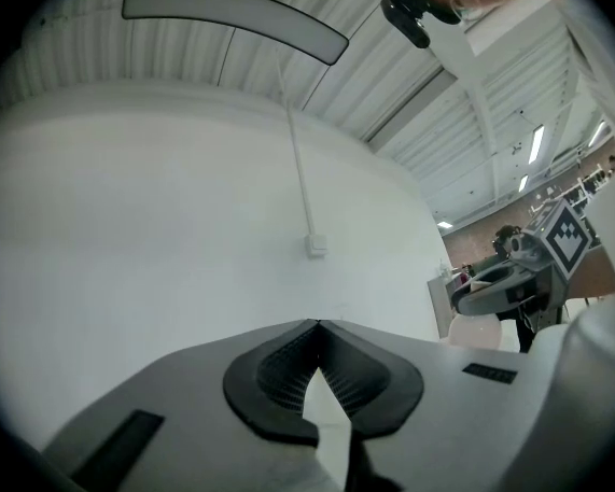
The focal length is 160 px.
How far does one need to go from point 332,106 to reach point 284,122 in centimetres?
57.1

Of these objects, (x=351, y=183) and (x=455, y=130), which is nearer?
(x=351, y=183)

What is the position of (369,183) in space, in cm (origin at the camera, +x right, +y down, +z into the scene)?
(51.5, -51.9, 123.2)

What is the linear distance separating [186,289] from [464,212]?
7.113 metres

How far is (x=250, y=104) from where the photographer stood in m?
0.901

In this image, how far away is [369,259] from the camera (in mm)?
876

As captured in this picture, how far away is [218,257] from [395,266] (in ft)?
3.311

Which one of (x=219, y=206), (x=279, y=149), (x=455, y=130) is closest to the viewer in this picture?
(x=219, y=206)

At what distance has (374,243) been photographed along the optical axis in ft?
3.124

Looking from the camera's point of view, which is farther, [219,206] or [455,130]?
[455,130]

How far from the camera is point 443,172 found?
221.2 centimetres

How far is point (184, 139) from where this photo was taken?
587 millimetres

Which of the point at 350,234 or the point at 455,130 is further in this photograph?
the point at 455,130

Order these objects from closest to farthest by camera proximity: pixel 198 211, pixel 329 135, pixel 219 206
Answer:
1. pixel 198 211
2. pixel 219 206
3. pixel 329 135

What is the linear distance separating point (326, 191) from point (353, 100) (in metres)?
1.073

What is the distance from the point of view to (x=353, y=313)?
693mm

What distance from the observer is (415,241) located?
128.5cm

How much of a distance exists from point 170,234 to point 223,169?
357mm

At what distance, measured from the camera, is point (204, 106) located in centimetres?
70.8

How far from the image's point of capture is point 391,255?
3.299 ft

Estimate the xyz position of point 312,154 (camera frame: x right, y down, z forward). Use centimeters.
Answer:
(3.0, -61.2, 99.1)

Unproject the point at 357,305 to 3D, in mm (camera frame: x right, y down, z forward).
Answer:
(229, 281, 720)

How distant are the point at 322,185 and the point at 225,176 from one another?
1.730 feet
